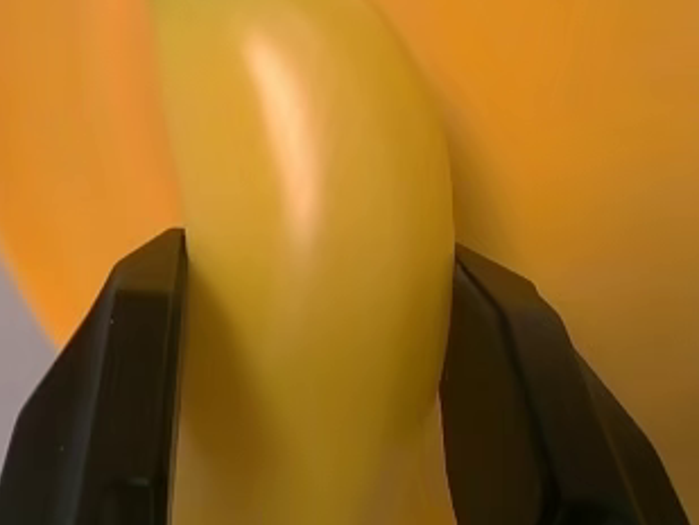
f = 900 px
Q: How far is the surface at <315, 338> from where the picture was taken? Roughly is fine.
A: ~0.11 m
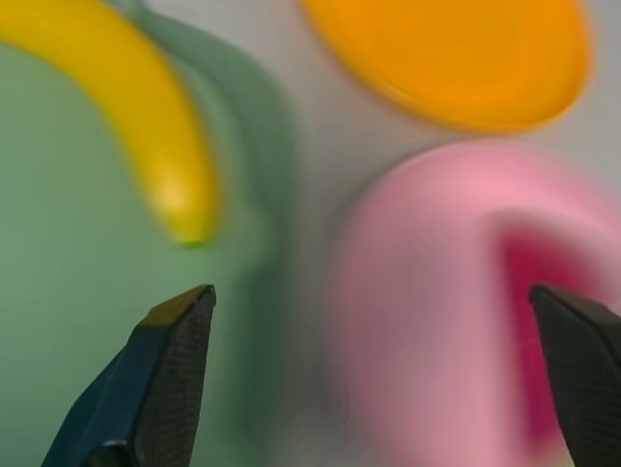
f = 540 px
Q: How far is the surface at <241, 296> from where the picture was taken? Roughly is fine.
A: ~0.24 m
